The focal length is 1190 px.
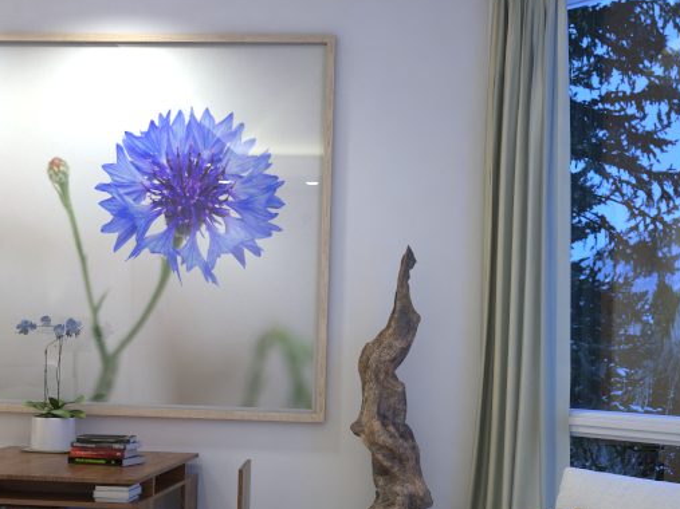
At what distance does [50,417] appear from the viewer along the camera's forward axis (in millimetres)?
4339

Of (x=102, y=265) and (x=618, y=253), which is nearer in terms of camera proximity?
(x=618, y=253)

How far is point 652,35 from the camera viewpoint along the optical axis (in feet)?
13.3

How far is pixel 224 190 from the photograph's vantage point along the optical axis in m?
4.53

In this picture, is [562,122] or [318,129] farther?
[318,129]

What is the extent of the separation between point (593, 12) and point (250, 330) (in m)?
1.70

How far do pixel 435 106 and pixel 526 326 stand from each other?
928 mm

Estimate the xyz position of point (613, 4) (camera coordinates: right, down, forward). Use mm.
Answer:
(949, -865, 4174)

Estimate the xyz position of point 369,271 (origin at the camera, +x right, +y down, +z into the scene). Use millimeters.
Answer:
(111, 64, 4471)

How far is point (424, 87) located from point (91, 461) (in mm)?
1837

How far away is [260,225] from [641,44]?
1518 mm

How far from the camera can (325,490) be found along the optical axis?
4.42 m

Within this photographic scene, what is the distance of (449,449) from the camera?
173 inches

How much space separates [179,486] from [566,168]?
73.3 inches

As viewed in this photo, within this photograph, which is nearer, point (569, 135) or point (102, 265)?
point (569, 135)

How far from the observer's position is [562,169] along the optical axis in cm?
415

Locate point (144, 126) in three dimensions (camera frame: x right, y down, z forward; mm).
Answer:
(-750, -488, 4586)

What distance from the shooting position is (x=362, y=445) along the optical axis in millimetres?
4421

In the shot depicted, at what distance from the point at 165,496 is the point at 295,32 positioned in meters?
1.83

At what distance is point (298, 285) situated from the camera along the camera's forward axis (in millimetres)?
4480

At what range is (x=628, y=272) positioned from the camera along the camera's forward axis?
404cm
